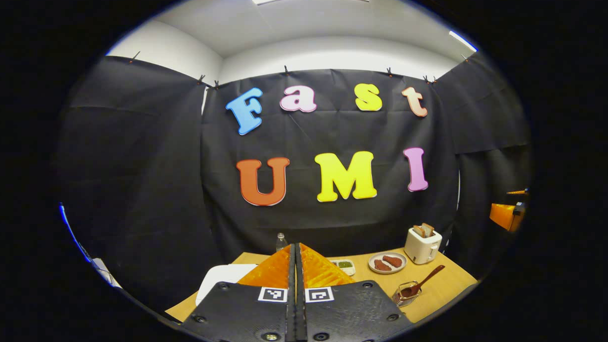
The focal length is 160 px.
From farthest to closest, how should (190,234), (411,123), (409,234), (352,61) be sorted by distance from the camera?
(352,61), (411,123), (190,234), (409,234)

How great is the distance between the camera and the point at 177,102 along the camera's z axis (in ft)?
2.11

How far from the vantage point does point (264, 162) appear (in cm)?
87.0

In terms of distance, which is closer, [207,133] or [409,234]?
[409,234]

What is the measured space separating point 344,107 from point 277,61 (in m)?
0.90

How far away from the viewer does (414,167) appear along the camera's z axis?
762mm

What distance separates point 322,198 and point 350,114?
0.56 m

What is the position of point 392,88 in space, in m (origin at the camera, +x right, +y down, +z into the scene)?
(0.622, -0.654, 0.839)

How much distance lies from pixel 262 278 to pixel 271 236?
813mm

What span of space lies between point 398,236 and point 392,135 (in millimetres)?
687

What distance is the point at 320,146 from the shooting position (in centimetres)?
85.0

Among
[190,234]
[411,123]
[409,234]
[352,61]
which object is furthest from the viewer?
[352,61]

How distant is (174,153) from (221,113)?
0.44 metres

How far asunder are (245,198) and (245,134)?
1.432ft

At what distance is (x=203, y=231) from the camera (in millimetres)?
758

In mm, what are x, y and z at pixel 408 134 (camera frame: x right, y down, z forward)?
(635, -252, 795)

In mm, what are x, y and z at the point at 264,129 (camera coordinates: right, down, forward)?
(-234, -282, 890)

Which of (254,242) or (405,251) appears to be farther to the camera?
(254,242)

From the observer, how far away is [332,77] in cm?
88.2

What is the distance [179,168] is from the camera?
27.13 inches

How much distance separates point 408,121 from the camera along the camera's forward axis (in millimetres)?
791

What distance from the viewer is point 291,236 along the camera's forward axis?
2.611ft

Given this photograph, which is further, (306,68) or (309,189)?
(306,68)
